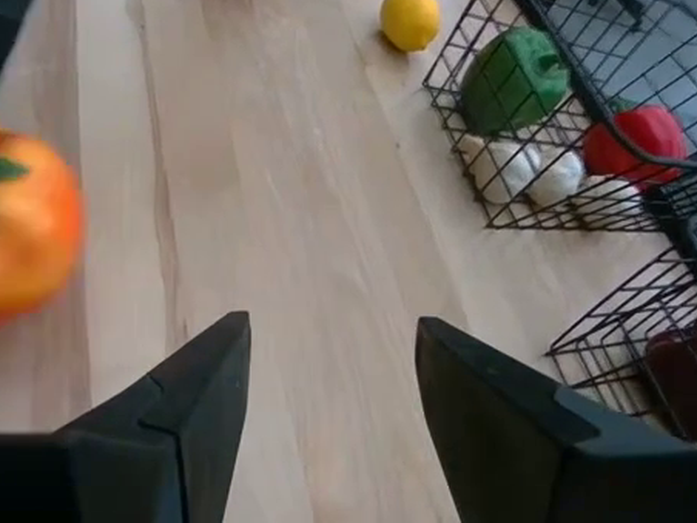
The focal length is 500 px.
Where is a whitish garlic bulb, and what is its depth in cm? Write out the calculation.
Pixel: (554, 185)
Edge pixels: (546, 206), (567, 151)
Apparent span = sqrt((567 - 546)**2 + (206 - 151)**2) = 59 px
Actual span ~ 4.5 cm
Distance = focal length * actual span / apparent span = 500 * 4.5 / 59 = 38.1 cm
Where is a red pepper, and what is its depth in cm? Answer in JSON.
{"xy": [649, 127], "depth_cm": 44.2}
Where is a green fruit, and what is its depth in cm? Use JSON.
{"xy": [515, 80], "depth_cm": 40.5}
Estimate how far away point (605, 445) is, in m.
0.057
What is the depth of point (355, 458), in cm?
25.4
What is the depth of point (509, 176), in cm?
38.0
